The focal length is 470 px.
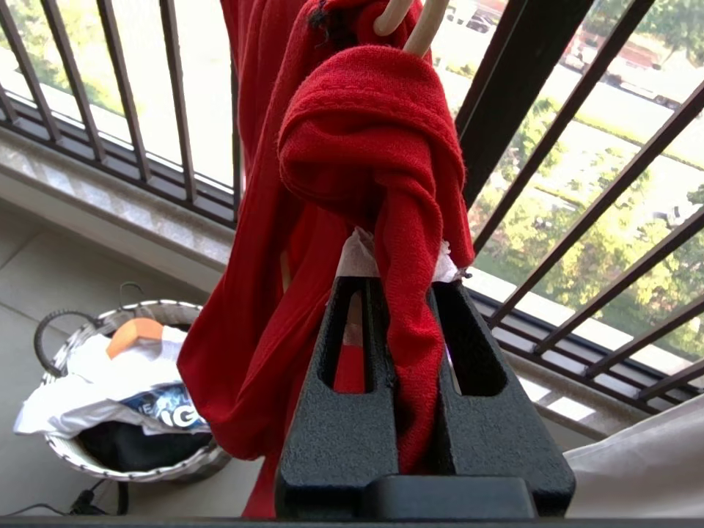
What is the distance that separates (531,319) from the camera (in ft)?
3.367

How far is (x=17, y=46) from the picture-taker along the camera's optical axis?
0.942 metres

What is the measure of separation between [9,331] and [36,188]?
1.197 feet

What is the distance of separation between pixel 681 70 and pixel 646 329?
0.503m

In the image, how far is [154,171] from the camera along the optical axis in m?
1.112

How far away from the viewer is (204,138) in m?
0.993

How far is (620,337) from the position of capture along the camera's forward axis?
92.4 cm

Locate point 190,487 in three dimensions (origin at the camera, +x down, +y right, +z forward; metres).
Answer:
(0.487, -0.352, 1.032)

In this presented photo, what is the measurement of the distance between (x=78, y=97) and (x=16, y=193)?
0.430 m

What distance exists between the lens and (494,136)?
73.3 cm

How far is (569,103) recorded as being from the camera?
62.1cm

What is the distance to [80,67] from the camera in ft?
3.166

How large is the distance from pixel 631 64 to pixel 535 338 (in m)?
0.617

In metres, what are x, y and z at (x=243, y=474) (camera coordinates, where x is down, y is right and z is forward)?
(0.472, -0.244, 1.064)

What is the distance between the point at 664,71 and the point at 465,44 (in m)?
0.255

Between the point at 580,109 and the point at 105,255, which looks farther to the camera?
the point at 105,255

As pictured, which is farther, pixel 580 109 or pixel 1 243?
pixel 1 243

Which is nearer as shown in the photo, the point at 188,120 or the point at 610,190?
the point at 610,190

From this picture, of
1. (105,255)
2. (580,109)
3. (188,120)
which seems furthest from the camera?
(105,255)

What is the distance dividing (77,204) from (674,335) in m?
1.329

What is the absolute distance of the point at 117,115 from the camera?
1041 mm

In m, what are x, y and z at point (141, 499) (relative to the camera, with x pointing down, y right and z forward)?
(0.498, -0.445, 1.002)

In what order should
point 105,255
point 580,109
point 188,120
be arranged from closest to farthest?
point 580,109 < point 188,120 < point 105,255
